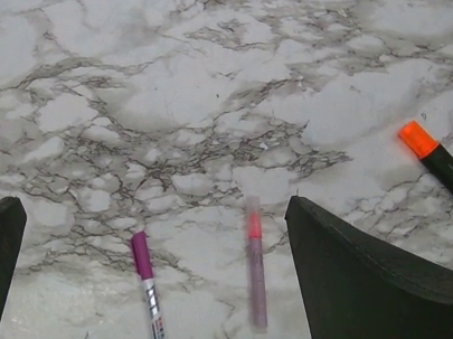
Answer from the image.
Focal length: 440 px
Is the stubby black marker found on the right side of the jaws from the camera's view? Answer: Yes
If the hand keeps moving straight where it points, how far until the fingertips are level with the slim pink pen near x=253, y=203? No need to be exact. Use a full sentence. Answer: Projected onto the approach axis, the distance from the fingertips to the slim pink pen comes to 15 centimeters.
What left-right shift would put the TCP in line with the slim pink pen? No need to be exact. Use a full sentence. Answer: The left/right gap between the gripper fingers and the slim pink pen measures 8 centimeters right.
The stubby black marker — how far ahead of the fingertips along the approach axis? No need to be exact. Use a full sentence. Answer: The fingertips would draw level with the stubby black marker after a forward move of 20 centimeters.
